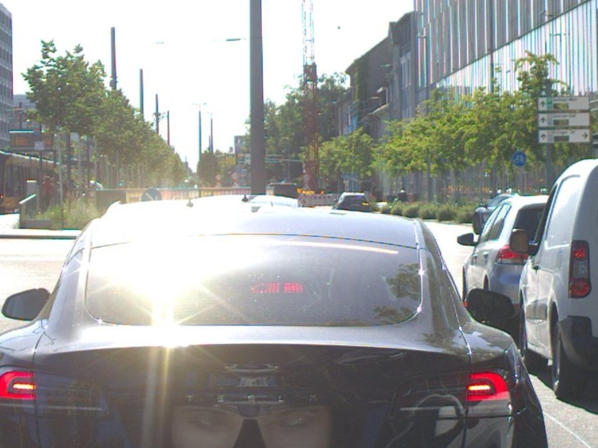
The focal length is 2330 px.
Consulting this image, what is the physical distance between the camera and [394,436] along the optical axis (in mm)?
7127

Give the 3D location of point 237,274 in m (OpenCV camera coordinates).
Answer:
(-0.21, 0.17, 7.84)

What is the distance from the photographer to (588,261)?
54.5 feet

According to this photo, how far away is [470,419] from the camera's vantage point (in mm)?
7129

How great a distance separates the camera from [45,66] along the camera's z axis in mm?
75869

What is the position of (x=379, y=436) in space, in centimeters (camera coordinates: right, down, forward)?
(24, 64, 705)

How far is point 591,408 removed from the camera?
54.3 ft

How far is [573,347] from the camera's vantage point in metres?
17.6

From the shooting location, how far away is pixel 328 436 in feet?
23.4

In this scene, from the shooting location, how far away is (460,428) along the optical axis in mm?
7079

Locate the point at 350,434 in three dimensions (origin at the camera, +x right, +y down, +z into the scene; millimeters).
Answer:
(160, 649, 7210)

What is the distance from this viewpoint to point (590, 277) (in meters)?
16.7
